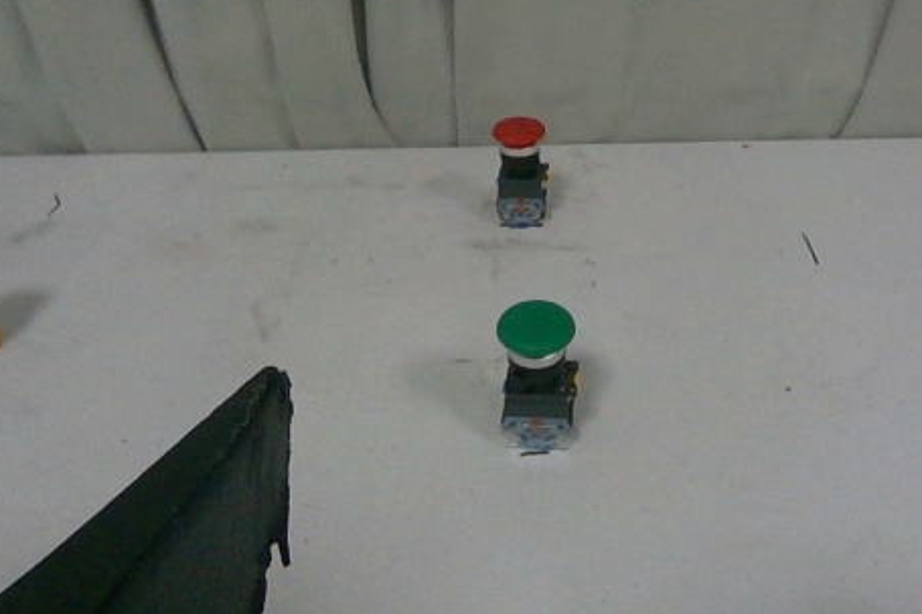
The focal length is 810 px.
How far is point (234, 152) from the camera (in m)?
0.730
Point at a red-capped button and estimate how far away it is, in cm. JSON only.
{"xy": [517, 130], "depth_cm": 58.1}
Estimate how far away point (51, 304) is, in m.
0.549
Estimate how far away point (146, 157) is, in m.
0.730
